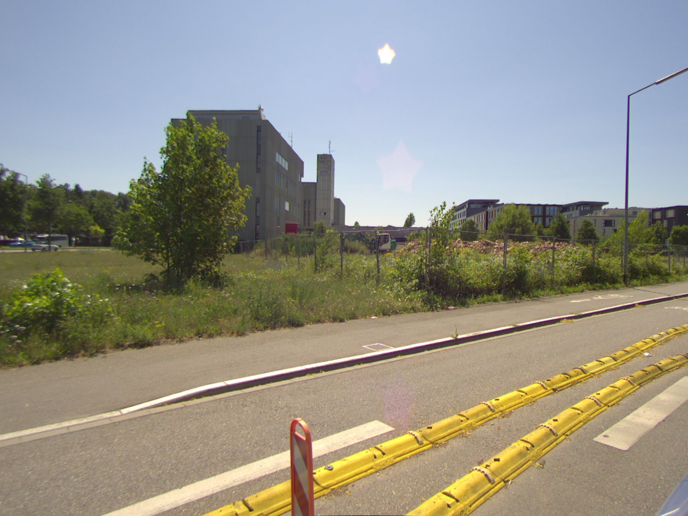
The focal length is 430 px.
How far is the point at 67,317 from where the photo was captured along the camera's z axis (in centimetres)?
608

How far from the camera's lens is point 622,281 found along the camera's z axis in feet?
61.3

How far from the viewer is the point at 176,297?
9448 millimetres

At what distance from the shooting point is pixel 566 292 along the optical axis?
14.7 m

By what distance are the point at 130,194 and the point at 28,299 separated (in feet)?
27.6

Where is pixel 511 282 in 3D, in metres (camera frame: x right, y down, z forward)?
(5.32, 0.76, 13.33)

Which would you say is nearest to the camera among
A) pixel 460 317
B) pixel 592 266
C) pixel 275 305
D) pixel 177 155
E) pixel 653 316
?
pixel 275 305

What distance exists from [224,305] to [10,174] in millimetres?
56972

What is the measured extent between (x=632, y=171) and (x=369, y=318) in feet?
53.4

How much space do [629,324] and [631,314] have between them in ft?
5.69

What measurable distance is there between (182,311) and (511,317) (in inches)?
263

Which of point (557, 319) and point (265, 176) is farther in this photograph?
point (265, 176)

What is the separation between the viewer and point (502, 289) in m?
13.2

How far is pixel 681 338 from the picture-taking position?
6.82 m

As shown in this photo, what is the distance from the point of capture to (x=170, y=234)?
13152 mm

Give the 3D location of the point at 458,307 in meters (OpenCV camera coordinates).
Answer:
(2.88, 1.19, 10.59)

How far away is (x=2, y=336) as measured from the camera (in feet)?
18.7

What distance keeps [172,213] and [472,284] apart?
30.8 ft

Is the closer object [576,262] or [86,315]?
[86,315]

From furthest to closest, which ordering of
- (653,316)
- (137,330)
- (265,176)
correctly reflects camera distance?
(265,176)
(653,316)
(137,330)

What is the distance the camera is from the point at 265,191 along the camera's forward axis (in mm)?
78143

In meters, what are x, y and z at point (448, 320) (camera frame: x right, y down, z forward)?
(2.17, 1.24, 8.73)

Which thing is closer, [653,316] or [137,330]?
[137,330]
